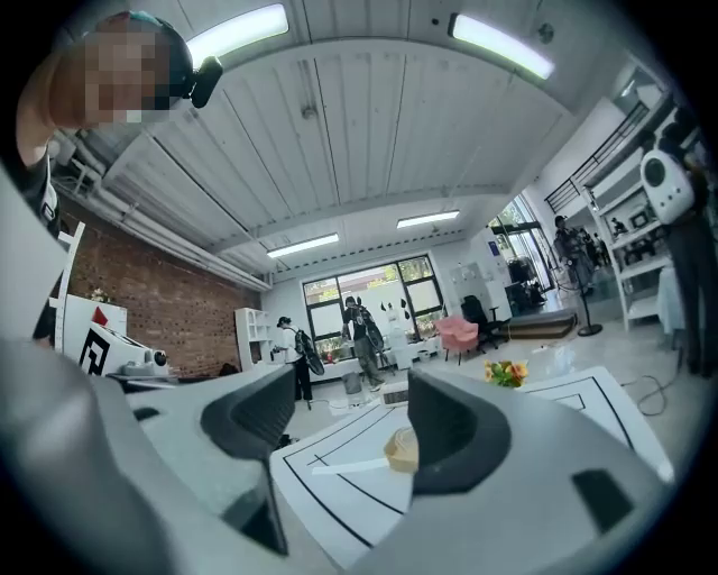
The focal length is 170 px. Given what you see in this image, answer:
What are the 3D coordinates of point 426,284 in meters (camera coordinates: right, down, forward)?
(1.774, -0.033, 3.841)

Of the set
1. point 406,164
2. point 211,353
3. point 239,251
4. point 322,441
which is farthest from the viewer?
point 239,251

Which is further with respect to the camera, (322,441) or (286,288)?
(286,288)

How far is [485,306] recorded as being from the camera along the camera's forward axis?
3281mm

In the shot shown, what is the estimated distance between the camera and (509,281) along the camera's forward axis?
3.366m

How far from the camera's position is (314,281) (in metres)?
4.008

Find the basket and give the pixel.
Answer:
[401,449]

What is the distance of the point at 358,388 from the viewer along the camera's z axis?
2.702 metres

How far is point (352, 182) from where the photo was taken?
6.668ft

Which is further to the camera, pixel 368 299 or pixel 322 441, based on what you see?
pixel 368 299

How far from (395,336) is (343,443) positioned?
3.168 metres

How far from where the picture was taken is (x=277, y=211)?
2.222m

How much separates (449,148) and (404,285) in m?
2.828

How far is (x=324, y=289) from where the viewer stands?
3963 mm

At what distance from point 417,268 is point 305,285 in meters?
2.737

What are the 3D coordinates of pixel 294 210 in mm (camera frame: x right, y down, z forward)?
(-844, -1104, 2294)

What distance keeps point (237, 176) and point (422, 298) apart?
399.4 centimetres

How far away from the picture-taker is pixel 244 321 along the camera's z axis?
297.5cm
